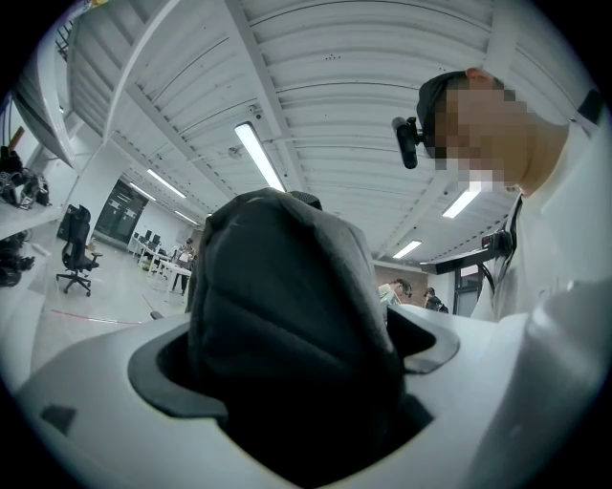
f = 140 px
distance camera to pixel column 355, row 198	2.42m
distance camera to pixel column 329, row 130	1.38m
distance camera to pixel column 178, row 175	2.73m
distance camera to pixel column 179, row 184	3.19m
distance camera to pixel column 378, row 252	4.20m
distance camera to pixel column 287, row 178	2.27m
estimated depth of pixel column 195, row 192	3.48m
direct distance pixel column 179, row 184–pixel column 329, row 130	4.33m
